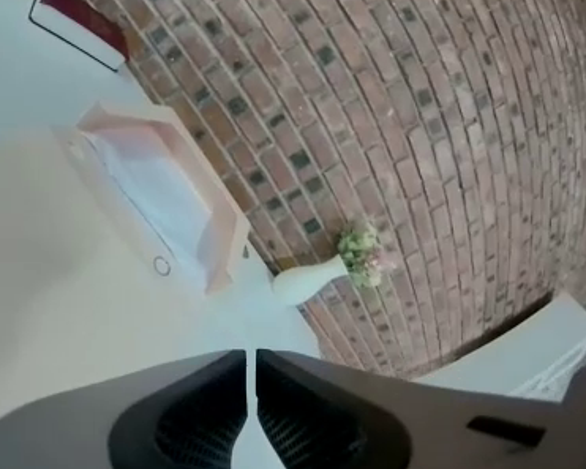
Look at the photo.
Question: What depth does the camera see the shallow pale tray at (220, 248) at? Give it in metres.
Answer: 0.44 m

Question: Let me know the depth of the point at (327, 27). Give it in metres.
Answer: 0.51 m

Question: Tell me how far into the scene the point at (278, 125) sits, measured from the camera. Give it in metres.
Answer: 0.61 m

Question: I'd like to know the distance between the shallow pale tray at (220, 248) and the point at (278, 125). Give it in metres.
Answer: 0.38 m

Question: Quick one: depth of the point at (81, 43)? Give it in metres.
Answer: 0.30 m

Question: dist the point at (327, 27) to the point at (297, 146)? Give it in metres.
Answer: 0.33 m

Question: closer one? the point at (297, 146) / the point at (166, 130)
Answer: the point at (166, 130)

